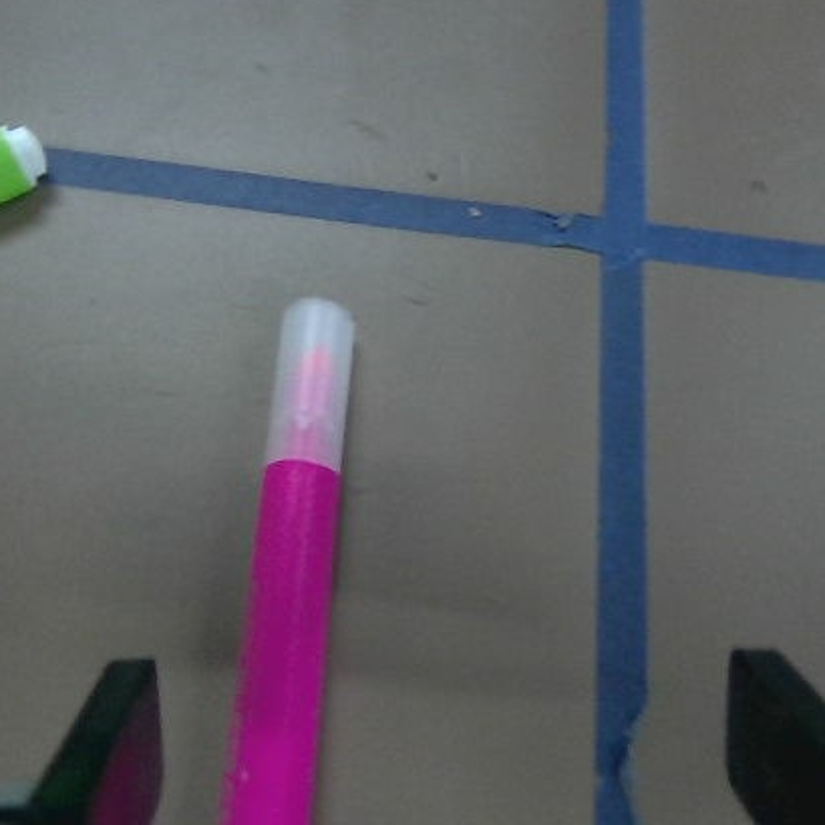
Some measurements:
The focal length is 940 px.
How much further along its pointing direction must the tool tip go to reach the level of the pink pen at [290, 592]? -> In the gripper's forward direction, the gap from the tips to the pink pen at [290, 592] measures 0.015 m.
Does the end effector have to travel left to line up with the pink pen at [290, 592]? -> Yes
